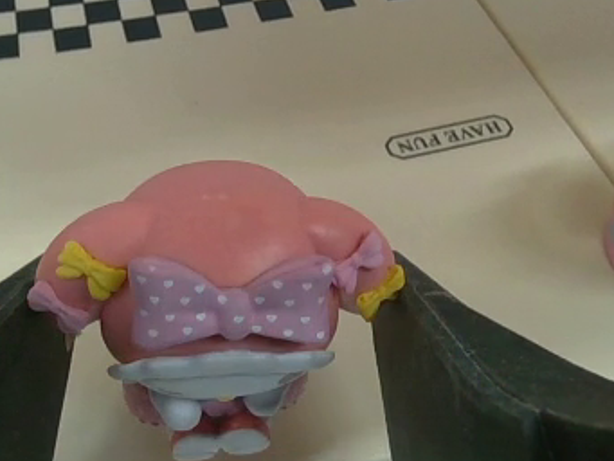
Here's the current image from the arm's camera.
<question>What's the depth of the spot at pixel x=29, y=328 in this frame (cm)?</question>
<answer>Looks like 11.4 centimetres.</answer>
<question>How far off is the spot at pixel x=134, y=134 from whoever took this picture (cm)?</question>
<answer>That's 21.4 centimetres.</answer>
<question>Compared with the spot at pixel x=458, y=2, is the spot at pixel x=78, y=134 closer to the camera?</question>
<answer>Yes.</answer>
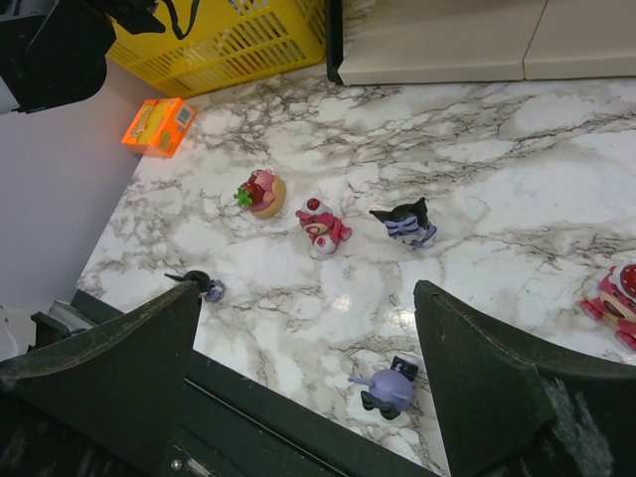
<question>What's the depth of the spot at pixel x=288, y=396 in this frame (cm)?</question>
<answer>Looks like 39.0 centimetres.</answer>
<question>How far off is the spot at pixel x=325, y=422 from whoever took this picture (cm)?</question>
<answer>That's 35.9 centimetres.</answer>
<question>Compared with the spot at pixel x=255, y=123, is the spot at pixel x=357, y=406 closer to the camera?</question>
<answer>Yes.</answer>
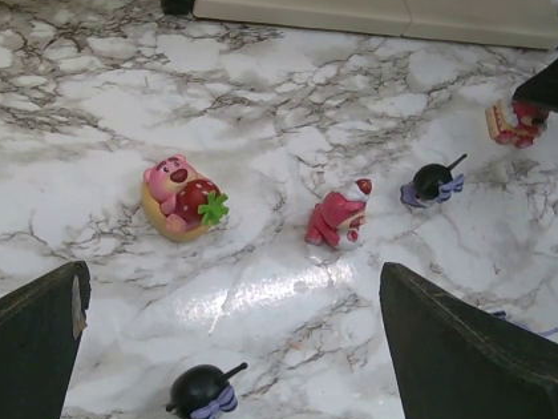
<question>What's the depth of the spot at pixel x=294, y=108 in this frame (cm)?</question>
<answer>Looks like 48.0 centimetres.</answer>
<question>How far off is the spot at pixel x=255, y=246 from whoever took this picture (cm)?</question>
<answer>That's 41.3 centimetres.</answer>
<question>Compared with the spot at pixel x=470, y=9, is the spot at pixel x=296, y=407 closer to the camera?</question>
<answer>Yes.</answer>
